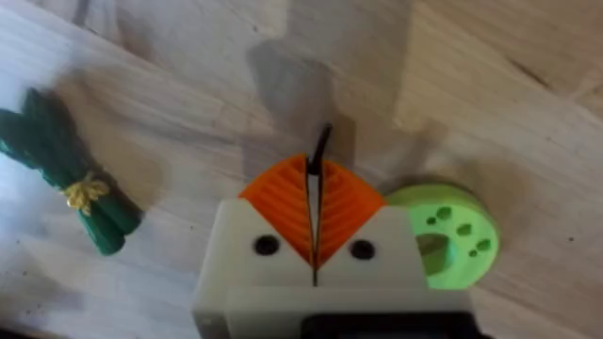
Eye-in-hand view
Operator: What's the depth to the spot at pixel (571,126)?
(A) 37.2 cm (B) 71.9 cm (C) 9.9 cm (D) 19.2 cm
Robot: (D) 19.2 cm
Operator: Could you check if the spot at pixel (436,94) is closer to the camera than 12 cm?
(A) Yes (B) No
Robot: (B) No
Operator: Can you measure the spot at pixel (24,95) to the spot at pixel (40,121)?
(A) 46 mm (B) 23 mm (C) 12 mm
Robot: (B) 23 mm
